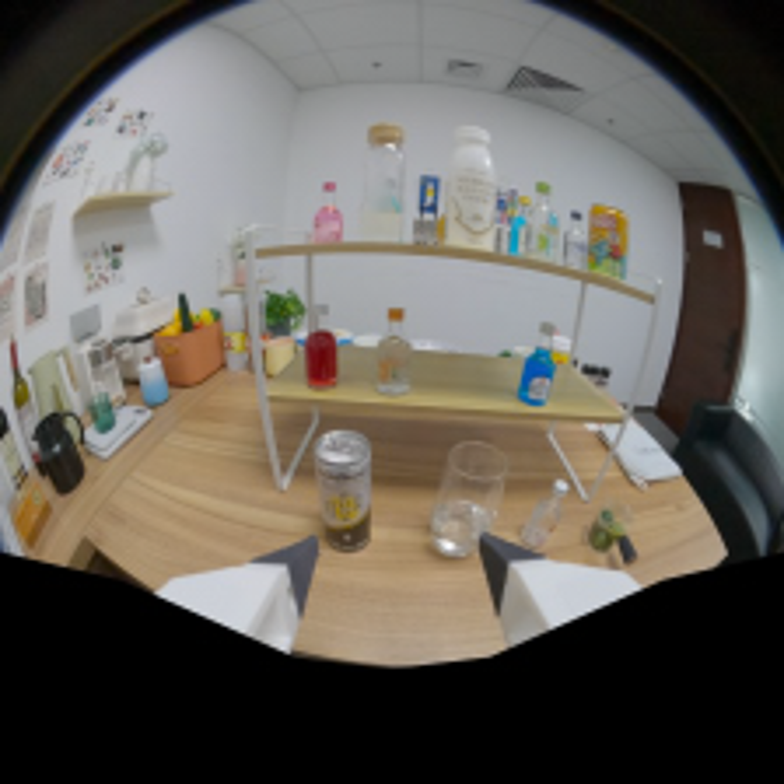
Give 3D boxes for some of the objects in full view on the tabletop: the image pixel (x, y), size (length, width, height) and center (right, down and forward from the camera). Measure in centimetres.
beverage can: [341, 460]; [4.9, 4.2, 14.8]; [-4.8, 11.9, 30.3] cm
clear drinking glass: [470, 495]; [6.7, 6.5, 13.4]; [8.1, 12.9, 31.3] cm

